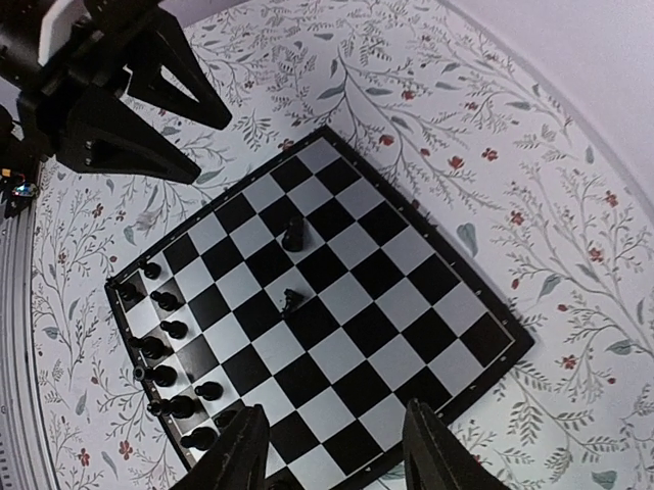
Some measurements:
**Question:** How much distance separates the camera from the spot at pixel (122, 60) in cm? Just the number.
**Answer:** 16.2

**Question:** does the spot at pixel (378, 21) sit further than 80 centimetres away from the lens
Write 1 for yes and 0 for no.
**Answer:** 0

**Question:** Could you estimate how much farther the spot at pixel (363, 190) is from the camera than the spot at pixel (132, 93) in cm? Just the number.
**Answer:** 11.2

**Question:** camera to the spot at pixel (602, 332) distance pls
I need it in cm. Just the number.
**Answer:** 23.4

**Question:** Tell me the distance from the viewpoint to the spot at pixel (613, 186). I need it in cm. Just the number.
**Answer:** 28.6

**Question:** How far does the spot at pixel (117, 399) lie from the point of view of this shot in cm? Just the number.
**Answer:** 27.0

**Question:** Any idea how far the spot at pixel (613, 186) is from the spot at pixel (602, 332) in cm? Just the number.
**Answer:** 16.4

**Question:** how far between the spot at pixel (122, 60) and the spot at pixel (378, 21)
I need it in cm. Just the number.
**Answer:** 40.4

